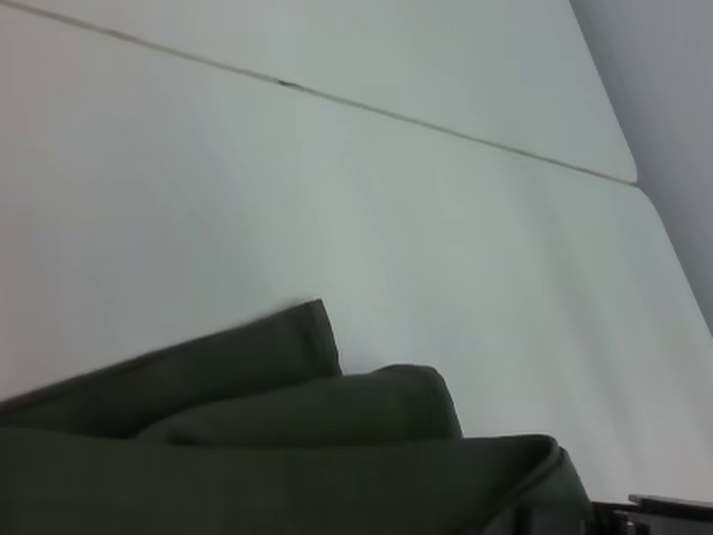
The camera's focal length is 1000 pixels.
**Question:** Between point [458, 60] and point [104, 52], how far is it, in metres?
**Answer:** 0.325 metres

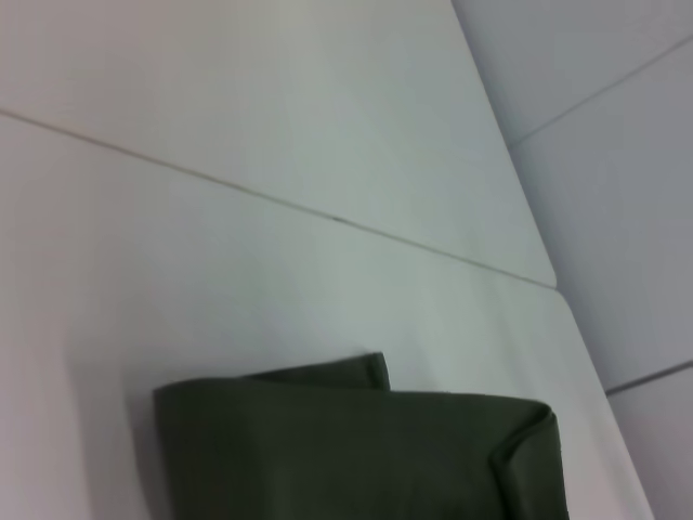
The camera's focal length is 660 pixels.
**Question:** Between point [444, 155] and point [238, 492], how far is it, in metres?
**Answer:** 0.554 metres

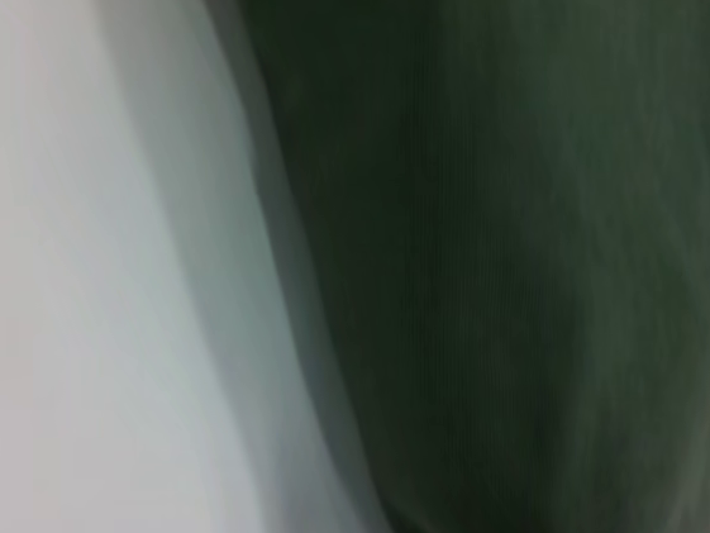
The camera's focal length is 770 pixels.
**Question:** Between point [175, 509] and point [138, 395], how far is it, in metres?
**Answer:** 0.024 metres

